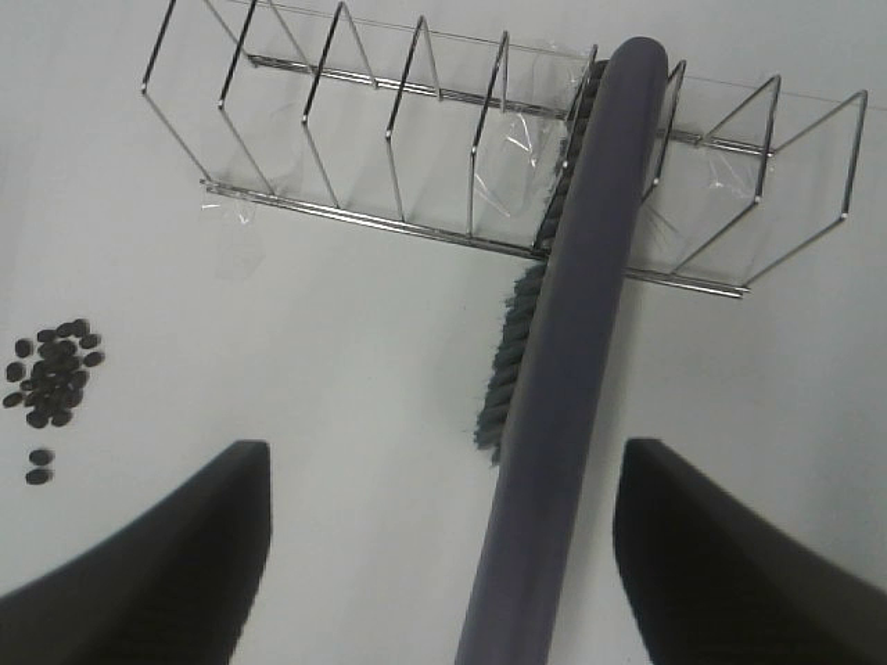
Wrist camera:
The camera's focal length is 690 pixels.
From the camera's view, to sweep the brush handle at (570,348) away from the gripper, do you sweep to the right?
yes
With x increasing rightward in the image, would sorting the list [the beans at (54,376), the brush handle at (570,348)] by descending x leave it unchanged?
no
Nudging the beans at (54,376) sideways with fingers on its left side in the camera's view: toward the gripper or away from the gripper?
toward the gripper
